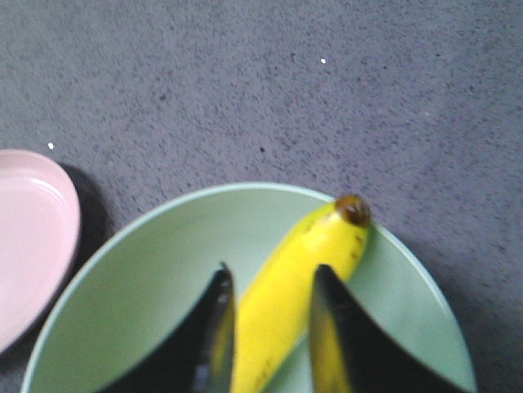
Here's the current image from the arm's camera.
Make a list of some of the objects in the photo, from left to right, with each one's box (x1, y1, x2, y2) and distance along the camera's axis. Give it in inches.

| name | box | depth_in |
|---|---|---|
| pink plate | [0, 150, 80, 353] | 13.6 |
| light green bowl | [21, 183, 476, 393] | 9.4 |
| yellow banana | [231, 195, 370, 393] | 8.1 |

